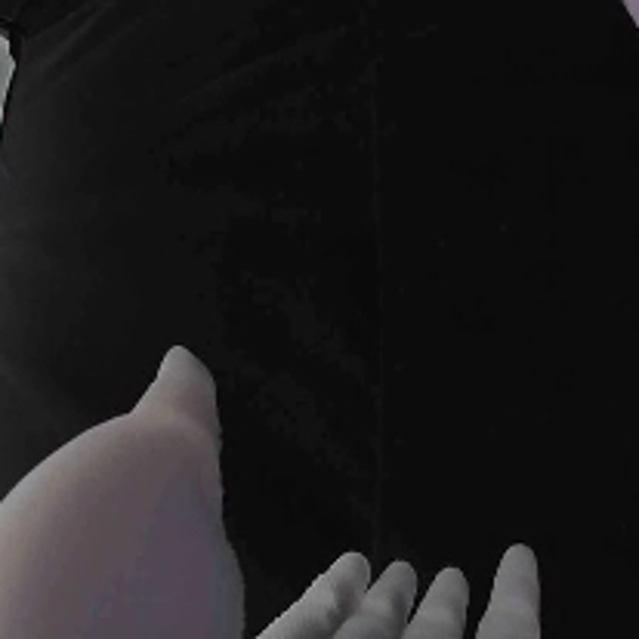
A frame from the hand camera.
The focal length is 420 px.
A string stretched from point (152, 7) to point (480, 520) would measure 122.4cm.
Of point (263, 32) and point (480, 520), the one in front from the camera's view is point (480, 520).
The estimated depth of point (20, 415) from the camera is 90.8cm.
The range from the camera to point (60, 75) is 115.2cm.
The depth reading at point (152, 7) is 101.9cm.
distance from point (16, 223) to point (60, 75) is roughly 42.9cm
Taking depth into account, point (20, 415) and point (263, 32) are 97.3cm apart.
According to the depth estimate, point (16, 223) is 108.3cm from the camera.
